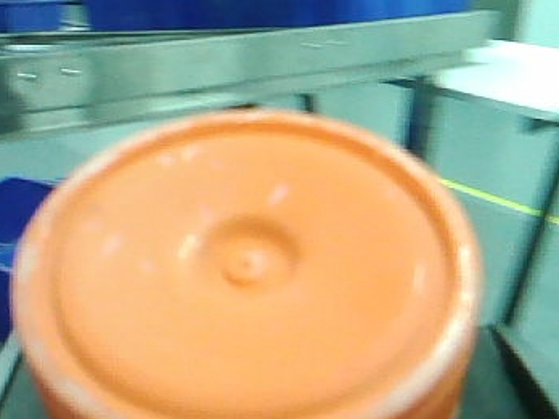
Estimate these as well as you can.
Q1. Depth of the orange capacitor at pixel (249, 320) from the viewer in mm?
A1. 77 mm

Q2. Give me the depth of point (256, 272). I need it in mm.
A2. 81 mm

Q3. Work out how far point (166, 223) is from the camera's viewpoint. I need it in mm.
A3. 83 mm

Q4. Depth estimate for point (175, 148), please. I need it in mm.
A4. 89 mm

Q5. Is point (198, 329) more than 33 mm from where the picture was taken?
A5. yes

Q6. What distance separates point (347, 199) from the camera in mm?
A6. 85 mm

